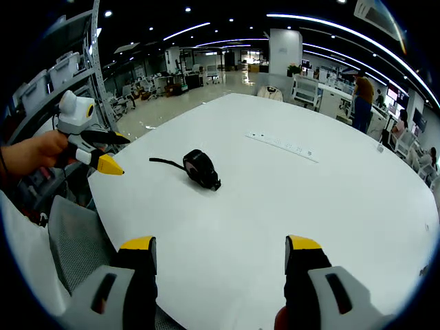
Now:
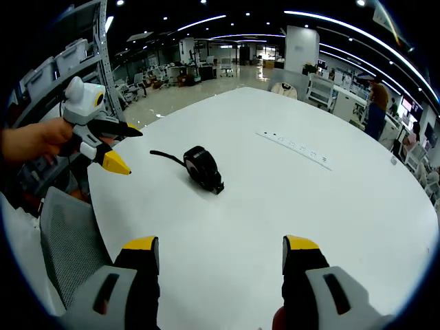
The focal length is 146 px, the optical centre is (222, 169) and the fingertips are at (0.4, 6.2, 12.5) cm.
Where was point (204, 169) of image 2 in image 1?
[203, 168]
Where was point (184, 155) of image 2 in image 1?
[184, 158]
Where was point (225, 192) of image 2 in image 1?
[223, 190]
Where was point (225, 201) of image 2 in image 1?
[223, 199]
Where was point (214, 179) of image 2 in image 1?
[212, 178]
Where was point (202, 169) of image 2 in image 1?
[201, 168]
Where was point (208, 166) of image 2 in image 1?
[206, 166]
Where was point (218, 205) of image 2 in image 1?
[217, 203]
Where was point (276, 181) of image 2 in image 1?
[267, 177]
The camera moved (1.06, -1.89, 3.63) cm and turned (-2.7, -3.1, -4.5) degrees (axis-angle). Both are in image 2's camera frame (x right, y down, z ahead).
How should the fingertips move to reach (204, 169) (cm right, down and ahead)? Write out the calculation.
In image 1: (203, 168)
Lens distortion: small
Without the rotation = (203, 168) rotated by (2.7, 3.1, 4.5) degrees = (211, 160)
Parallax in y = 160 − 169 = -9 px, too small to triangulate
Depth ≈ 29.3 cm
Right of the camera = (x − centre x) × depth / focal length = (204 − 222) × 29.3 / 146 = -3.6 cm
Down from the camera = (y − centre y) × depth / focal length = (169 − 169) × 29.3 / 146 = 0.0 cm
From the fingertips = (right, down, depth) − fingertips = (-3.6, 0.0, 29.3) − (0.4, 6.2, 12.5) = (-4.0, -6.2, 16.8) cm
If I closed now, would that point be between the fingertips? no
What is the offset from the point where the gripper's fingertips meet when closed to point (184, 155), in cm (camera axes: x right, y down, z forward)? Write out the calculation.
In image 1: (184, 158)
Lens distortion: small
Without the rotation = (184, 158) rotated by (2.7, 3.1, 4.5) degrees = (193, 149)
Parallax in x = 193 − 184 = 9 px, too small to triangulate
Depth ≈ 31.4 cm
Right of the camera ≈ -8.4 cm
Down from the camera ≈ -3.1 cm
From the fingertips = (right, down, depth) − fingertips = (-8.4, -3.1, 31.4) − (0.4, 6.2, 12.5) = (-8.8, -9.3, 18.9) cm
If I closed now, would that point be between the fingertips? no
